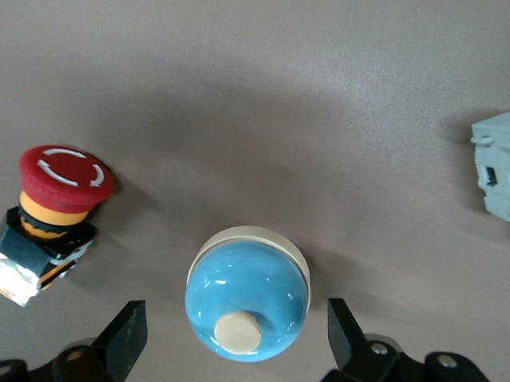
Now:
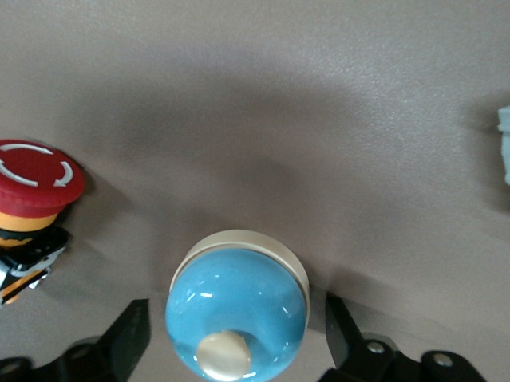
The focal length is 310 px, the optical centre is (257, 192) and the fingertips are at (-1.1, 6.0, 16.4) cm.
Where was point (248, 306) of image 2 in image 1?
[258, 290]
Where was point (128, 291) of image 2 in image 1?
[147, 280]
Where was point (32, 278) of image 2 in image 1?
[63, 268]
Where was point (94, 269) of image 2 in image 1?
[117, 261]
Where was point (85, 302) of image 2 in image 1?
[107, 290]
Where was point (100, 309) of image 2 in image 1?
[121, 296]
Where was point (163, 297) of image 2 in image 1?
[179, 286]
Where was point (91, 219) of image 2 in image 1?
[116, 216]
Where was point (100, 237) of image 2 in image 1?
[124, 231]
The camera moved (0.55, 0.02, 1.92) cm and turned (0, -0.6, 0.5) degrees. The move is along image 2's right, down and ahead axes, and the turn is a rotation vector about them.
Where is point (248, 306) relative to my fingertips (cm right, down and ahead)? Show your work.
In image 1: (258, 290)
Lens distortion: small
Without the rotation = (258, 290) rotated by (0, 0.6, -0.5) degrees = (262, 290)
Parallax in y = 290 - 306 = -16 px
Pixels from centre = 290 - 192 = 98 px
Depth = (focal length × move down - pixels from centre × move ahead) / parallax = (310 × 0.02 - 98 × 1.92) / (-16) = (6.2 - 188.16) / (-16) = -181.96 / (-16) = 11.4 cm
Right of the camera = (x - centre x) × depth / focal length = (248 - 257) × 11.4 / 310 = -0.3 cm
Down from the camera = (y - centre y) × depth / focal length = (306 - 192) × 11.4 / 310 = 4.2 cm
Offset = (right, down, depth) - fingertips = (-0.3, 4.2, 11.4) - (-1.1, 6.0, 16.4) = (0.8, -1.8, -5.0) cm
Between the fingers? no
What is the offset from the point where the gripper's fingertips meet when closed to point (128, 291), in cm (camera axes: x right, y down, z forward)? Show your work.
In image 1: (147, 280)
Lens distortion: small
Without the rotation = (147, 280) rotated by (0, 0.6, -0.5) degrees = (151, 281)
Parallax in x = 151 - 128 = 23 px
Pixels from centre = 151 - 257 = -106 px
Depth = (focal length × move right - pixels from centre × move ahead) / parallax = (310 × 0.55 - (-106) × 1.92) / 23 = (170.5 - (-203.52)) / 23 = 374.02 / 23 = 16.3 cm
Right of the camera = (x - centre x) × depth / focal length = (128 - 257) × 16.3 / 310 = -6.8 cm
Down from the camera = (y - centre y) × depth / focal length = (291 - 192) × 16.3 / 310 = 5.2 cm
Offset = (right, down, depth) - fingertips = (-6.8, 5.2, 16.3) - (-1.1, 6.0, 16.4) = (-5.7, -0.8, -0.1) cm
Between the fingers? no
